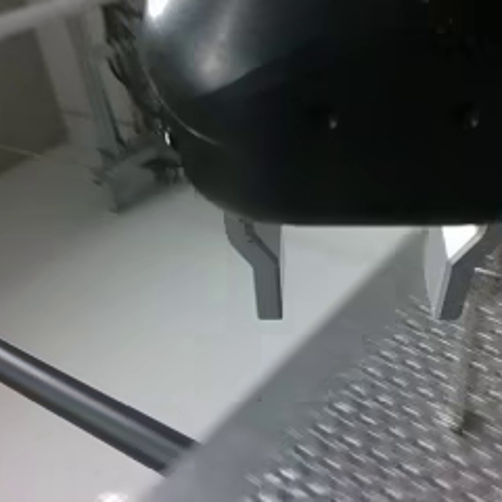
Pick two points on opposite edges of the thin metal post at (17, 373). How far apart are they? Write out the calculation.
Physical span ≈ 2.7 cm
Opposite edges: (11, 385), (27, 354)
Span in pixels = √((27 - 11)² + (385 - 354)²) = 35 px
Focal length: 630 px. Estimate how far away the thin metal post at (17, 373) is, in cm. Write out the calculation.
Depth = focal length × physical span / span in pixels = 630 × 2.7 / 35 = 48.6 cm
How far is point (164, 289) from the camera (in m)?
1.80
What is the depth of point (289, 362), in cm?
45.6
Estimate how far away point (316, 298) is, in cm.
170.3
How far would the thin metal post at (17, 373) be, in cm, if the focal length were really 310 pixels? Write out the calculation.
Depth = focal length × physical span / span in pixels = 310 × 2.7 / 35 = 23.9 cm
